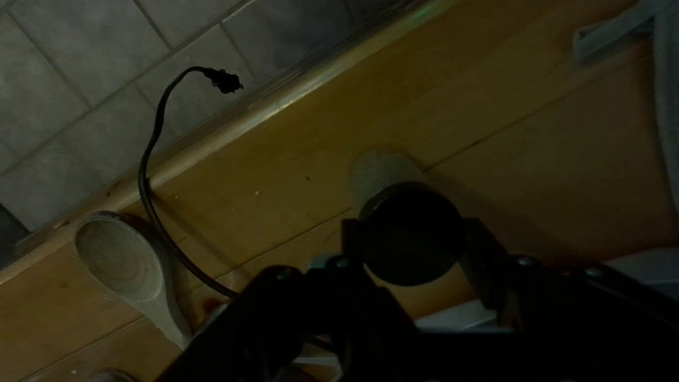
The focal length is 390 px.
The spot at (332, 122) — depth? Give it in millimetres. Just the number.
240
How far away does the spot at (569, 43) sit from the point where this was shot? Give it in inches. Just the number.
8.6
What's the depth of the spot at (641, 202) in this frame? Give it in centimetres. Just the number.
26.1
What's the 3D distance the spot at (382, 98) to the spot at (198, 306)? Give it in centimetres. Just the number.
21.4
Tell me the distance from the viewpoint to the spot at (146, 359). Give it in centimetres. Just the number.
33.8
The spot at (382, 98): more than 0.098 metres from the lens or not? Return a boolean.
true
